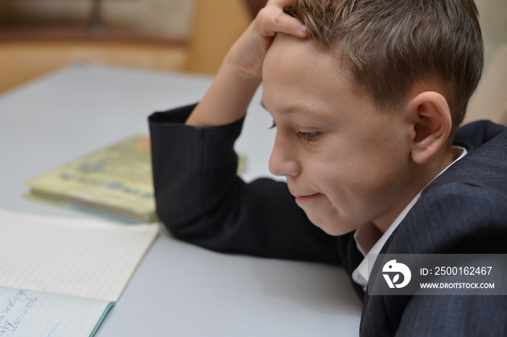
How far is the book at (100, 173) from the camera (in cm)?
89.6
